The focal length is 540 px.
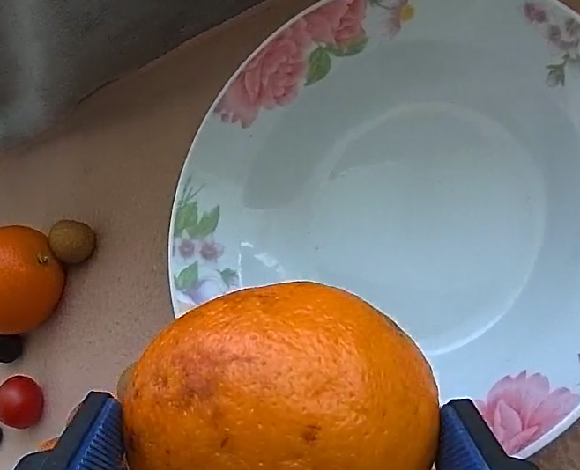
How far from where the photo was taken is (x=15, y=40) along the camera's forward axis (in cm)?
24.1

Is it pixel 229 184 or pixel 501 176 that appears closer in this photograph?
pixel 501 176

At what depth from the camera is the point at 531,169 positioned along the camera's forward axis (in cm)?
15.3

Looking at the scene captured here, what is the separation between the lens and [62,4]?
0.652 ft

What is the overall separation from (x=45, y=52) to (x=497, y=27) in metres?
0.199

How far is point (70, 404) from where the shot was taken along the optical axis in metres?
0.257

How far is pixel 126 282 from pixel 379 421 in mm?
185

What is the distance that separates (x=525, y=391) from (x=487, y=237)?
5.0cm

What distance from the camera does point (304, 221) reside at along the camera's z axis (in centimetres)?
19.6

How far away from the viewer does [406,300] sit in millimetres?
168

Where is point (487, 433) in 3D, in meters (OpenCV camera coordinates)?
(0.038, 0.037, 0.094)

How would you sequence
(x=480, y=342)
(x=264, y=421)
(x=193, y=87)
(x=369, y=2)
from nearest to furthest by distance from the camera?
(x=264, y=421)
(x=480, y=342)
(x=369, y=2)
(x=193, y=87)

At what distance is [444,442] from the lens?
10.3cm

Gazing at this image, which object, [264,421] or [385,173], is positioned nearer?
[264,421]

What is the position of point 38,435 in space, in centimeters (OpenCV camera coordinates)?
(-14.2, 11.2, 26.8)

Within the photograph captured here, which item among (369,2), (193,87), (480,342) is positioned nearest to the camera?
(480,342)

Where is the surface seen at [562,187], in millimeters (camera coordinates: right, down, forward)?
(79, -14, 143)

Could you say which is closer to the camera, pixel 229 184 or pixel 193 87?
pixel 229 184

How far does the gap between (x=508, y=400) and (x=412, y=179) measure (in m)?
0.079

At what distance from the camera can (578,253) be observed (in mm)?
134

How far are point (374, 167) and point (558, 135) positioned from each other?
0.065m

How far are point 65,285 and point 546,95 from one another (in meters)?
0.250

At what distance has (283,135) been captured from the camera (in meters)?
0.203
